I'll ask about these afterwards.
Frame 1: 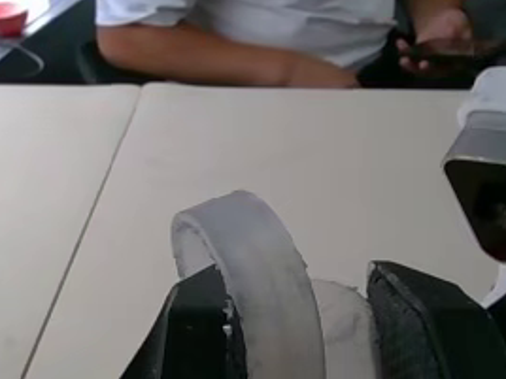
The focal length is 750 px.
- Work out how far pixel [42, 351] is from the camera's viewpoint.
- 41.0 cm
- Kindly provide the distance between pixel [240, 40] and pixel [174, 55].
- 9.8 cm
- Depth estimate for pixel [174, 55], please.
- 98.7 cm
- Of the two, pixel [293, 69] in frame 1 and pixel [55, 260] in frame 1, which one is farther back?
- pixel [293, 69] in frame 1
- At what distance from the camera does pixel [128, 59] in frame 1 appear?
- 99.9 cm
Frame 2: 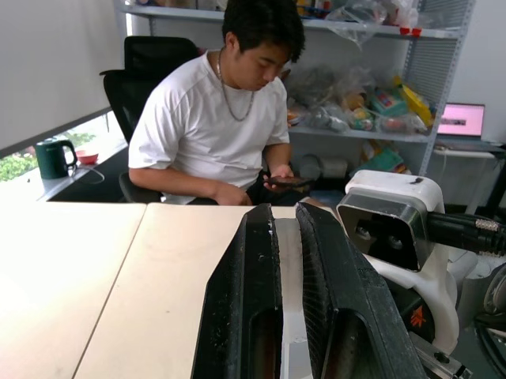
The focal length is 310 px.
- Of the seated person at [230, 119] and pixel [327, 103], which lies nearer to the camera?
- the seated person at [230, 119]
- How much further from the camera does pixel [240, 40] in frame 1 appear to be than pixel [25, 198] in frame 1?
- 48.0 cm
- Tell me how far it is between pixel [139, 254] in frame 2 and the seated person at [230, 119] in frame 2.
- 56.7 cm
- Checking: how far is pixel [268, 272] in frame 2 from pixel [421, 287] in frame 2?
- 13.4 cm
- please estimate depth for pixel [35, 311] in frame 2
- 37.3 cm
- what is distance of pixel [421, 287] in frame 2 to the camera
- 16.2 cm
